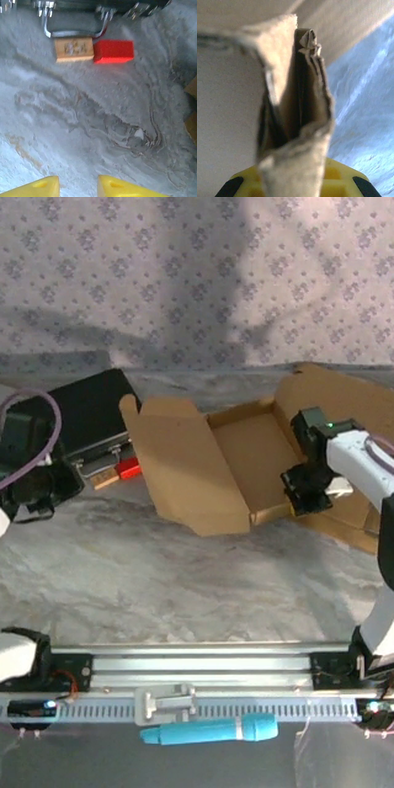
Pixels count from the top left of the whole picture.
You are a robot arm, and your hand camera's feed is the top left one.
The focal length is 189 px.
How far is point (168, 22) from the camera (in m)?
0.361
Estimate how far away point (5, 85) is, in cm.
26.8
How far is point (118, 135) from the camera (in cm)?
33.1
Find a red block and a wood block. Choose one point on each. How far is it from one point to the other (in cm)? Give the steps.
Red block: pixel (113, 52), depth ≈ 28.9 cm
Wood block: pixel (73, 49), depth ≈ 28.4 cm
Gap across the image ≈ 6.1 cm
Depth gap = 28.9 - 28.4 = 0.5 cm
Distance = √(gap across the image² + depth gap²) = √(6.1² + 0.5²) = 6.1 cm
